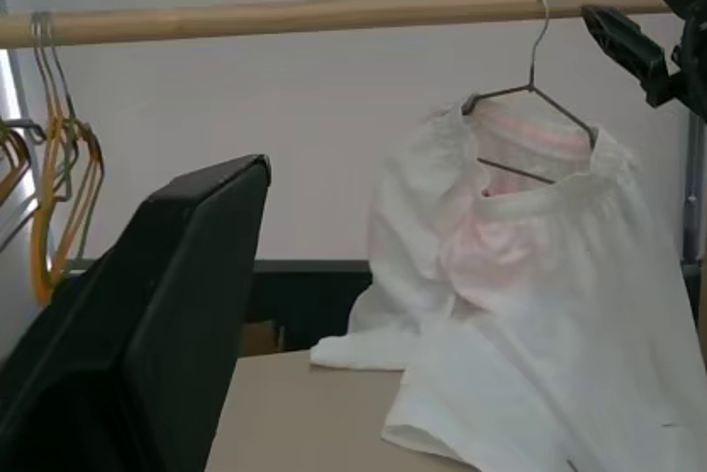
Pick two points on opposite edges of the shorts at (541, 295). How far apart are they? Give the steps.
Real size ≈ 36.5 cm
Edge pixels: (369, 223), (701, 362)
Size in the image = √((701 − 369)² + (362 − 223)²) = 360 px
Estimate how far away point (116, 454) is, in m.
0.06
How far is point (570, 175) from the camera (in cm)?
63.9
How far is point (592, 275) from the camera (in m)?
0.60
